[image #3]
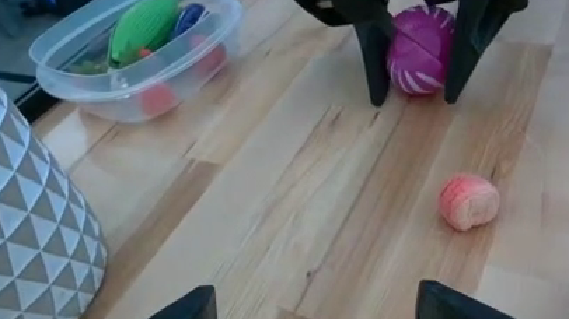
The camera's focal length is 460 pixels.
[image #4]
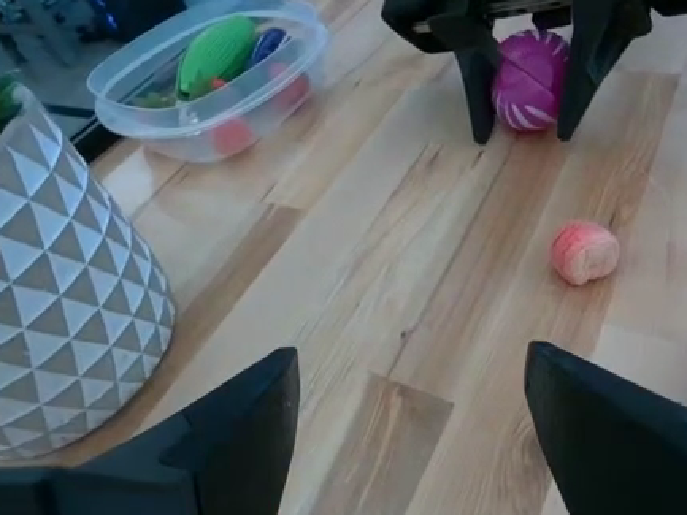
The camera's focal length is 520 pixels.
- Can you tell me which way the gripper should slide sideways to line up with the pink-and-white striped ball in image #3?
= right
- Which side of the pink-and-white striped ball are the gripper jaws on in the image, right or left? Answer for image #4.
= left
